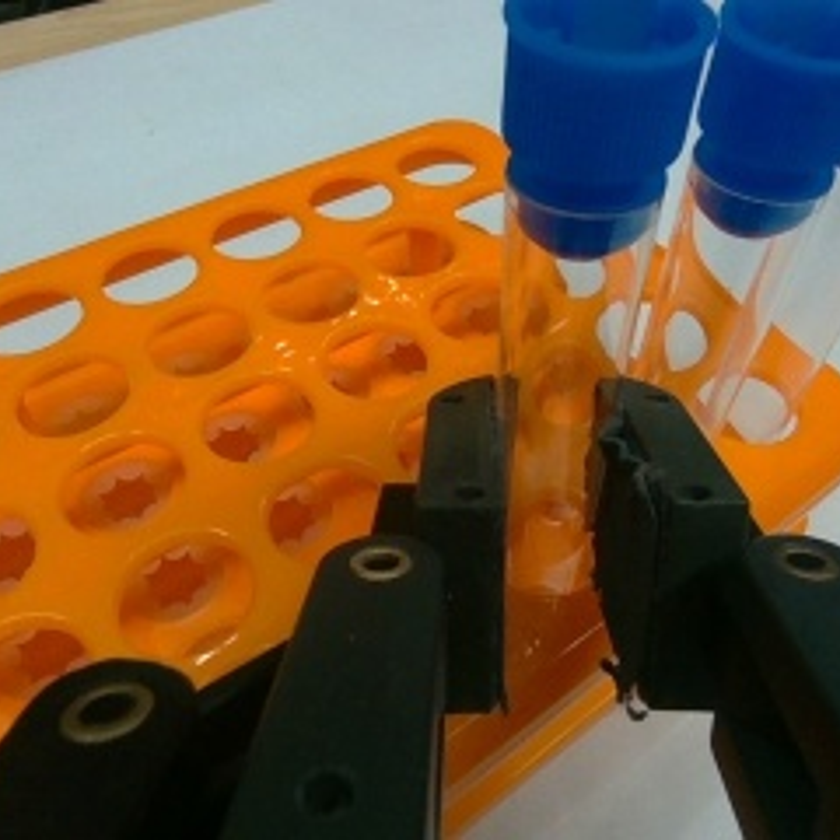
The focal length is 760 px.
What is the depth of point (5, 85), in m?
0.287
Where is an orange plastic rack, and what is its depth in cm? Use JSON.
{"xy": [61, 463], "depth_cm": 11.7}
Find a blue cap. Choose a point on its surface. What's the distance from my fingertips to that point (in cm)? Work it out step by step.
Where the fingertips would meet: at (546, 465), depth ≈ 11.2 cm
Blue cap: at (603, 54), depth ≈ 5.0 cm
Ahead = object depth − fingertip depth = 5.0 − 11.2 = -6.2 cm
Right of the fingertips ≈ -0.2 cm
Down from the fingertips ≈ -3.1 cm
Total distance = √(ahead² + right² + down²) = √((-6.2)² + (-0.2)² + (-3.1)²) = 6.9 cm
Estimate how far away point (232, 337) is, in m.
0.140
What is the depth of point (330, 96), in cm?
28.9
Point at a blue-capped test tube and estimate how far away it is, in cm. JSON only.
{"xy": [824, 285], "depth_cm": 10.2}
